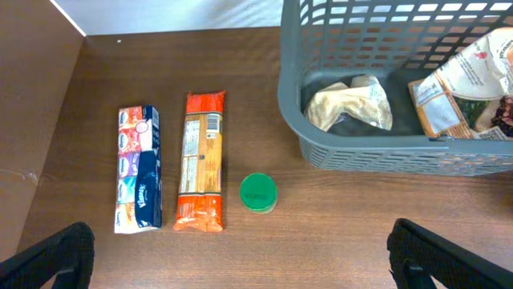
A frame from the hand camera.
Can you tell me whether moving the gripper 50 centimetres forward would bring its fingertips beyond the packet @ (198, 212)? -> Yes
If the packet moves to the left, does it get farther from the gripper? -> Yes
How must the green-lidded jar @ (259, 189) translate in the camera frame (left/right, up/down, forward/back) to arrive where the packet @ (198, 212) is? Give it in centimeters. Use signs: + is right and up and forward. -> (-11.8, -5.3, +5.1)
